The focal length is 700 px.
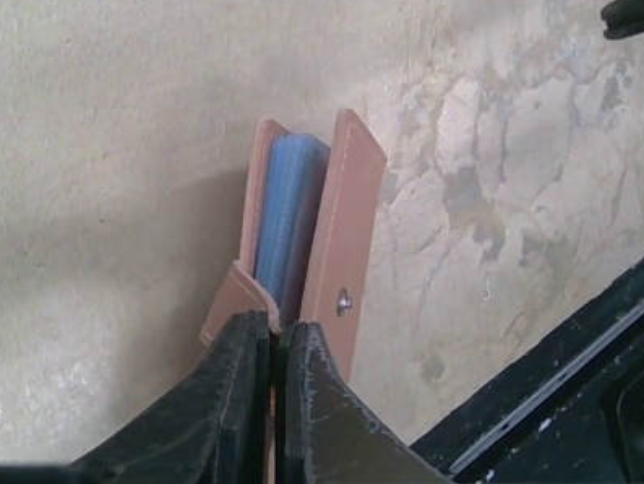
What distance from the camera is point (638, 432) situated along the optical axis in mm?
382

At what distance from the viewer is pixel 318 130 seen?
0.258m

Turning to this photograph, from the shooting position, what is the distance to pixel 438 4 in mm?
292

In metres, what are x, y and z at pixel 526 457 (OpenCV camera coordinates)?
(0.097, 0.102, 0.338)

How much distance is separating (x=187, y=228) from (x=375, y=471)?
0.536 feet

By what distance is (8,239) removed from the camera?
0.195 m

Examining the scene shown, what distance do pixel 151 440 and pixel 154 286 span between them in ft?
0.474

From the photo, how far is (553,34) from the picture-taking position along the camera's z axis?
1.118 ft

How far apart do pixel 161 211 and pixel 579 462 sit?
0.262 m

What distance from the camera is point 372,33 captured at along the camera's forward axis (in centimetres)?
27.1

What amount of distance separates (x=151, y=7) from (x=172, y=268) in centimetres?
8.3

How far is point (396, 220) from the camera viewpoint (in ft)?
0.931

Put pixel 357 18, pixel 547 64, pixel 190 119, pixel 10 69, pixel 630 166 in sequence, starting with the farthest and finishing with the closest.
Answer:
pixel 630 166
pixel 547 64
pixel 357 18
pixel 190 119
pixel 10 69

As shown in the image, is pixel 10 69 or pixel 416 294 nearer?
pixel 10 69

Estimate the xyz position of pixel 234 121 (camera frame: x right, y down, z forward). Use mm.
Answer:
(-30, -41, 236)

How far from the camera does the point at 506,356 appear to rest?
33.2 cm

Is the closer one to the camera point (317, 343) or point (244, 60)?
point (317, 343)

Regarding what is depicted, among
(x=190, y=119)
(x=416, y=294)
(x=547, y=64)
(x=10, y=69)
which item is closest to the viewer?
(x=10, y=69)

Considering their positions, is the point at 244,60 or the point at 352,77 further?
the point at 352,77

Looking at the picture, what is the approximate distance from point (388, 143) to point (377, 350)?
0.082 meters

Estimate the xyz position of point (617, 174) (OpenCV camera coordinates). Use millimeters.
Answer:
(161, -37, 381)

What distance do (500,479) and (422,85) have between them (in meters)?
0.183

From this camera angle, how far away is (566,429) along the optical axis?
1.171 feet
